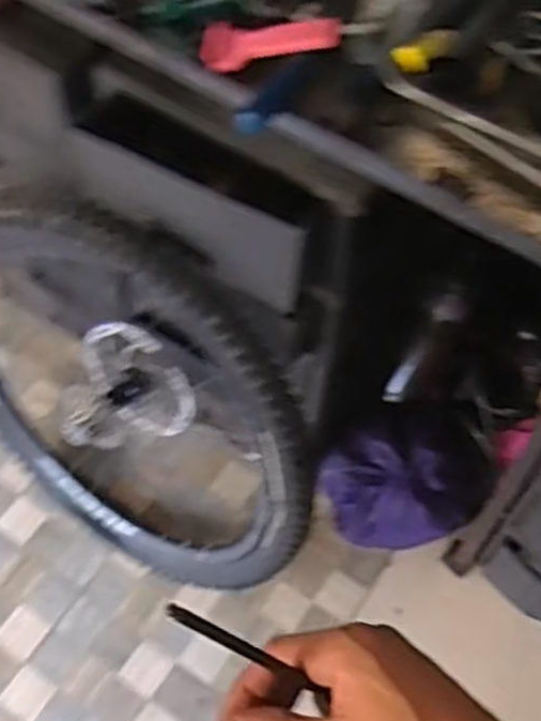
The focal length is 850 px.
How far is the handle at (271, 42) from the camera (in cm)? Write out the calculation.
Endpoints: (198, 49), (340, 42)
Physical span ≈ 13.3 cm
Span in pixels = √((340 - 198)² + (49 - 42)²) = 142 px
Distance = focal length × physical span / span in pixels = 850 × 13.3 / 142 = 79.6 cm
